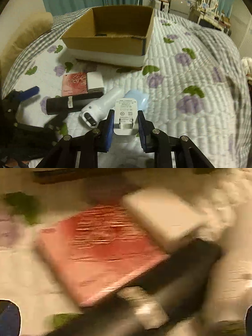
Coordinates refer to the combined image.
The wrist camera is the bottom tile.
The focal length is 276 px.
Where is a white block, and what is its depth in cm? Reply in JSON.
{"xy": [165, 214], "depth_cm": 20.0}
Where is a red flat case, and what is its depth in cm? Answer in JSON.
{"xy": [98, 250], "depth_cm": 18.2}
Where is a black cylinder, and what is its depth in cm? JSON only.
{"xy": [125, 321], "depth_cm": 14.2}
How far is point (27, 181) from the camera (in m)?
0.239
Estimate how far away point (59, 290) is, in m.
0.170
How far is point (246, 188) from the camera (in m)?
0.227
